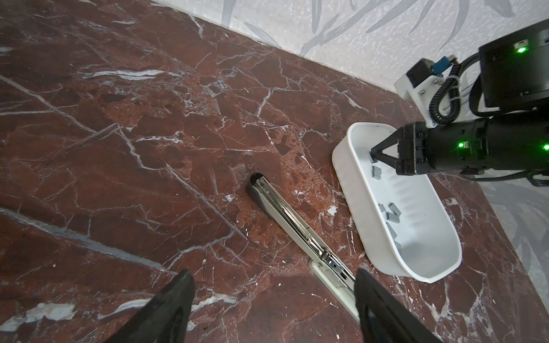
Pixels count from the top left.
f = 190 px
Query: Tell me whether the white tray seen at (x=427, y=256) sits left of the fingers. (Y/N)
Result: N
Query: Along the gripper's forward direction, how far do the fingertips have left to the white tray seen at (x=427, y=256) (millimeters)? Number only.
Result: 169
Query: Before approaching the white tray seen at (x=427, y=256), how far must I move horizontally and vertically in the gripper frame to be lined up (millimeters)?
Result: right: 267; down: 184
